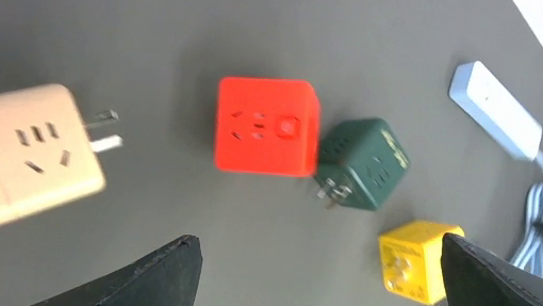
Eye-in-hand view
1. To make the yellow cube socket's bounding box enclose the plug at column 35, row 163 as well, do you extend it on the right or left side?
Left.
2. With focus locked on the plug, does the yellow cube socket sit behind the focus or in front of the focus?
Behind the focus.
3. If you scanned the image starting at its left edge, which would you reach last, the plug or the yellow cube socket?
The yellow cube socket.
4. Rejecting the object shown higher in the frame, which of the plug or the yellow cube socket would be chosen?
The yellow cube socket.
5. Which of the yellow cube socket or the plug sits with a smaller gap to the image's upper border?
The plug.
